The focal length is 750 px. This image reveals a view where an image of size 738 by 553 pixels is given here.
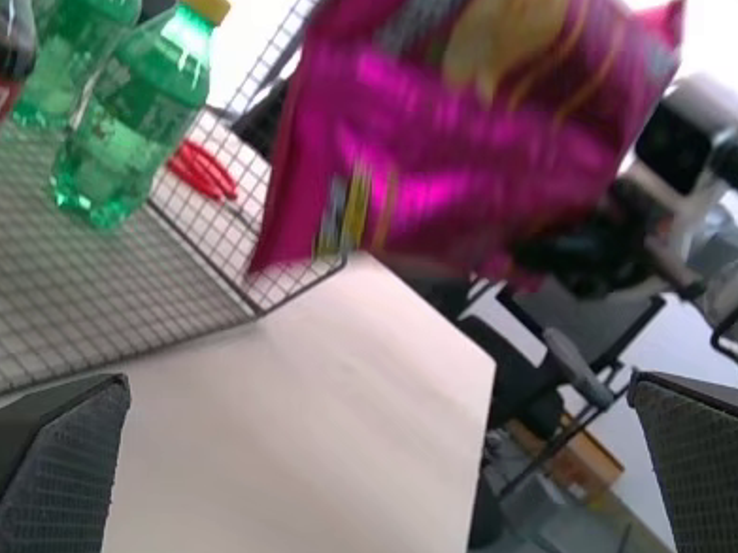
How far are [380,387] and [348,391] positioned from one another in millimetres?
53

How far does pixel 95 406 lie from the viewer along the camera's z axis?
8.7cm

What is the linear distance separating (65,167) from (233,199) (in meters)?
0.246

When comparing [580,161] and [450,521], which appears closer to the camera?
[580,161]

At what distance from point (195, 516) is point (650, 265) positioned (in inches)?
10.36

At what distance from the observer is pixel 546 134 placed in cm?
32.4

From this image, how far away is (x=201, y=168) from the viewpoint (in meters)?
0.653

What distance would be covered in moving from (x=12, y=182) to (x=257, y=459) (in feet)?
0.726

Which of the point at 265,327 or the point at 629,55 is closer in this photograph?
the point at 629,55

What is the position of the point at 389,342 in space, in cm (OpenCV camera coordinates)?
(1.8, 6.0, 66.7)

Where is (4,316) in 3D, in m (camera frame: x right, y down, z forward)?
(-0.167, 0.018, 0.328)

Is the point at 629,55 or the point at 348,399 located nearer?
the point at 629,55

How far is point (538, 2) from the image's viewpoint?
0.935ft

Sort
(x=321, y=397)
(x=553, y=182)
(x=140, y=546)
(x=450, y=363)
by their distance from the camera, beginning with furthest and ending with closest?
1. (x=450, y=363)
2. (x=321, y=397)
3. (x=553, y=182)
4. (x=140, y=546)

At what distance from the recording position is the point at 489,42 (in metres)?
0.286

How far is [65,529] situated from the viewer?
7.6cm

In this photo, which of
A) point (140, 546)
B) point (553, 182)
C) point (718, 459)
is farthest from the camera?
point (553, 182)

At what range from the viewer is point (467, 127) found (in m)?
0.301

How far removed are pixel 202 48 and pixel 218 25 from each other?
15mm

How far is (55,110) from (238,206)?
0.677ft

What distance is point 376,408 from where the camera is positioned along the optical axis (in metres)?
0.537

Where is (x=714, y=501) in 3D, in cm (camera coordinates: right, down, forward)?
(3.9, 2.5, 8.4)

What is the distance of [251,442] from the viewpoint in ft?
1.276
